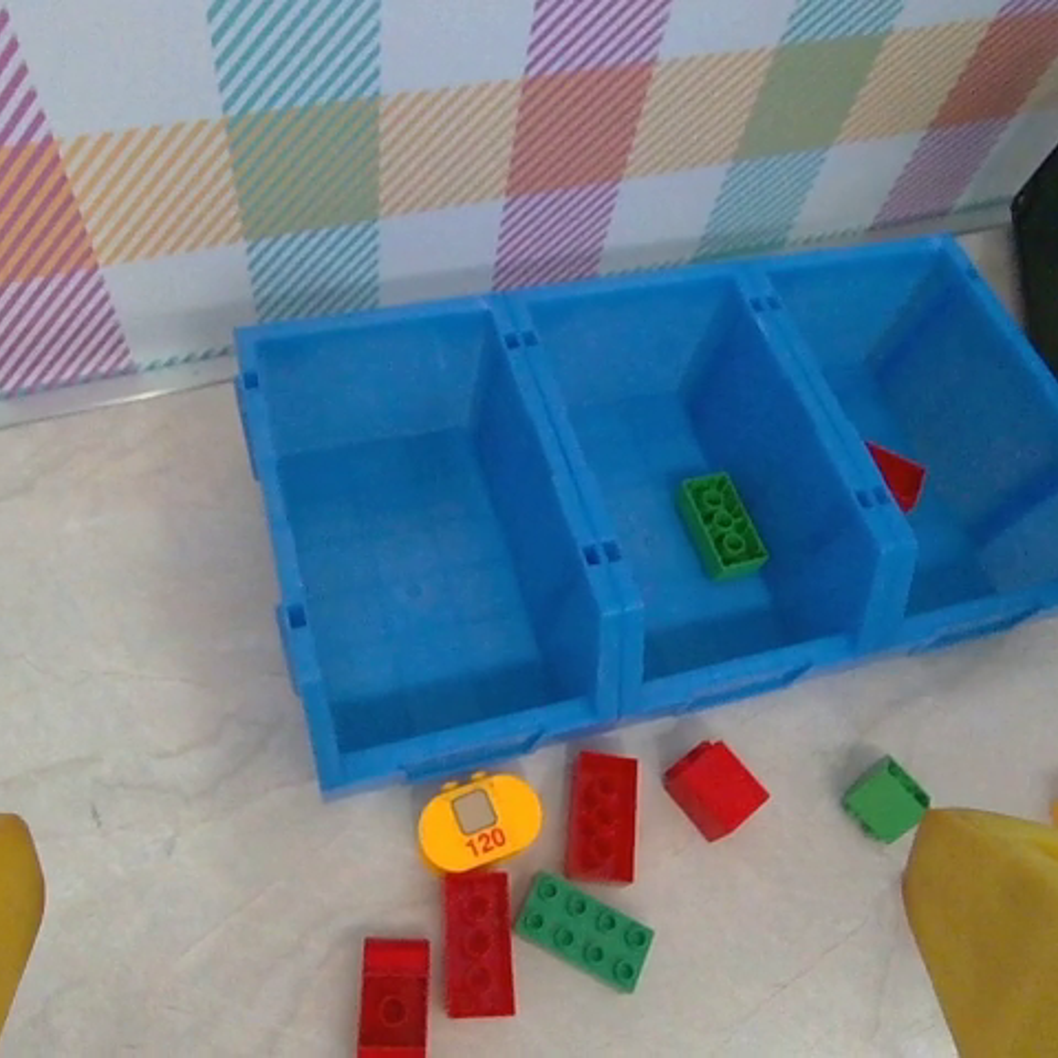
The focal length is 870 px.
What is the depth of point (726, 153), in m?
0.61
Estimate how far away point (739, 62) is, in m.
0.55
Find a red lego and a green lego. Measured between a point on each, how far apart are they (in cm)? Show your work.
Red lego: at (600, 838), depth ≈ 44.3 cm
Green lego: at (600, 942), depth ≈ 42.3 cm
Difference in the image plane ≈ 4.4 cm
Depth difference = 44.3 - 42.3 = 2.0 cm
Distance = √(difference in the image plane² + depth difference²) = √(4.4² + 2.0²) = 4.8 cm
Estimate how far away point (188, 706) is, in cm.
47.7
